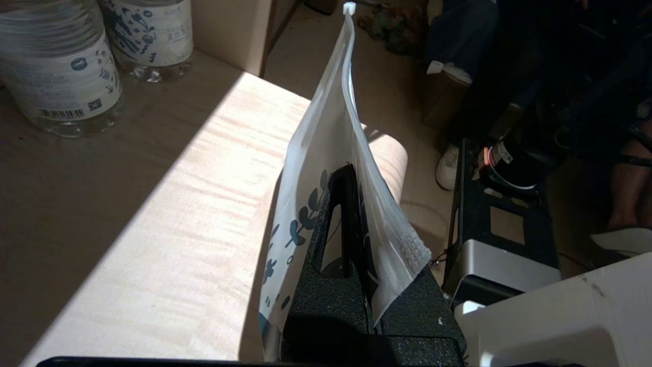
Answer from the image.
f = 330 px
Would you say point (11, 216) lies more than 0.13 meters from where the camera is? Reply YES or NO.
YES
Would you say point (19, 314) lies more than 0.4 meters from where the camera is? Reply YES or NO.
NO
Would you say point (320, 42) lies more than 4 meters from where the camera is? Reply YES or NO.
NO
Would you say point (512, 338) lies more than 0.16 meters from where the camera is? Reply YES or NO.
YES
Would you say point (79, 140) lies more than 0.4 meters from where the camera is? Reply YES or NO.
NO
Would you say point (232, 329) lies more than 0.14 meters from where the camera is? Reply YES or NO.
YES
